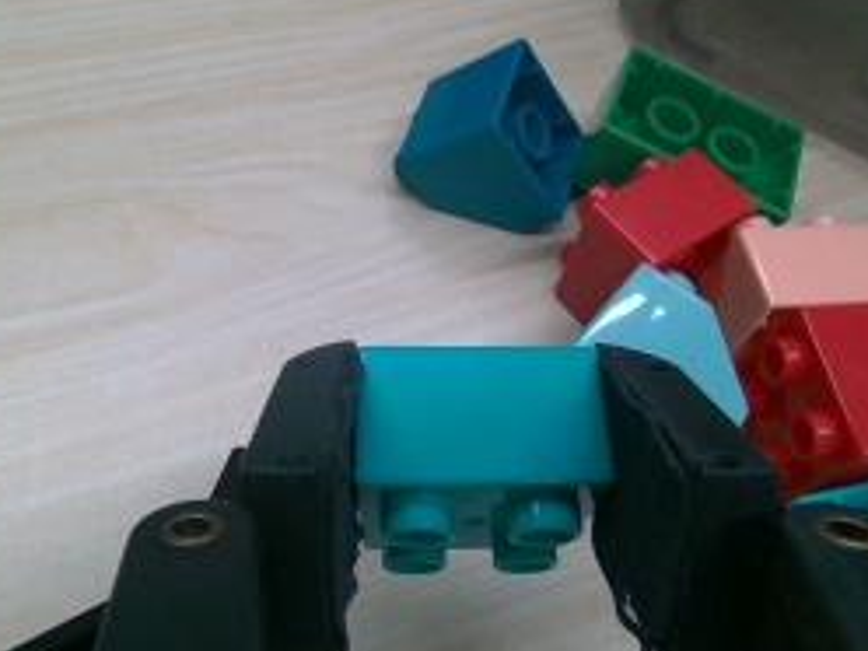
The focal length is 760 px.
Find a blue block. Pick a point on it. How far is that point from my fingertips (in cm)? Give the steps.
Where the fingertips would meet: at (477, 421), depth ≈ 11.4 cm
Blue block: at (491, 145), depth ≈ 16.9 cm
Forward = object depth - fingertip depth = 16.9 - 11.4 = 5.5 cm
Right of the fingertips ≈ 0.8 cm
Down from the fingertips ≈ -5.8 cm
Total distance = sqrt(forward^2 + right^2 + down^2) = sqrt(5.5^2 + 0.8^2 + (-5.8)^2) = 8.0 cm
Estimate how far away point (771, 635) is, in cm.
7.4
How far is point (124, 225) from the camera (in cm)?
18.3
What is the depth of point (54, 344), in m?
0.167
